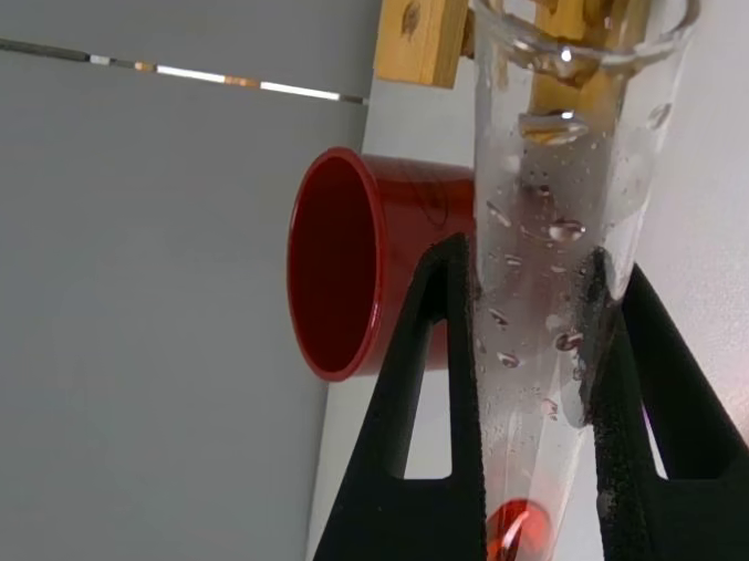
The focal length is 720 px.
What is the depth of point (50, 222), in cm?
36.6
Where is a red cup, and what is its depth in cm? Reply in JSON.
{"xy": [383, 205], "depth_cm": 22.3}
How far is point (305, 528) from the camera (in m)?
0.505
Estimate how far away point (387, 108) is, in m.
0.405
